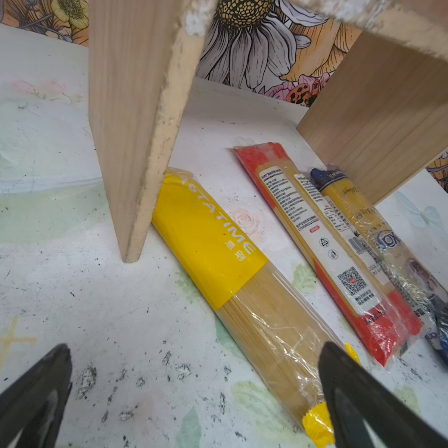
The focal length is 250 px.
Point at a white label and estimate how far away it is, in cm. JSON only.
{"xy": [351, 282], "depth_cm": 27.3}
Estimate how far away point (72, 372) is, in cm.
17.4
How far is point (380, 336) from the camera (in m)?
0.25
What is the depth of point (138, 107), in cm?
14.1
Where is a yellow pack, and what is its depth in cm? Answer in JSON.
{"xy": [214, 249], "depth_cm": 23.2}
